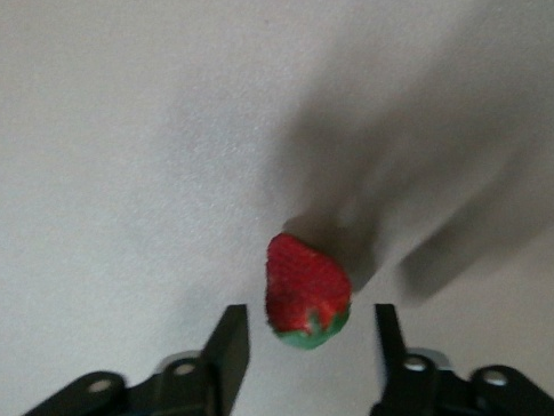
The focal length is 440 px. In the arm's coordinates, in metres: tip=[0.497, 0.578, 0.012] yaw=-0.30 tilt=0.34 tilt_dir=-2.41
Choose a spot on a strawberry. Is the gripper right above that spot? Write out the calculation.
Strawberry: at (307, 285)
Spot straight below the gripper: (310, 325)
Error right in the image ≈ 0.002 m
Error up in the image ≈ 0.025 m
Image right, in the arm's axes = (cos(yaw), sin(yaw)) = (cos(-0.30), sin(-0.30)) = (0.955, -0.296)
Image up, in the arm's axes = (-sin(yaw), cos(yaw)) = (0.296, 0.955)
Move = error right × image right + error up × image up = 0.002 × (0.955, -0.296) + 0.025 × (0.296, 0.955) = (0.009, 0.023) m
New position = tip + move = (0.497, 0.578) + (0.009, 0.023) = (0.506, 0.601) m
Distance to move = √(0.009² + 0.023²) = 0.025 m
Lined up (within 0.02 m)? 0.025 ≥ 0.02, so no
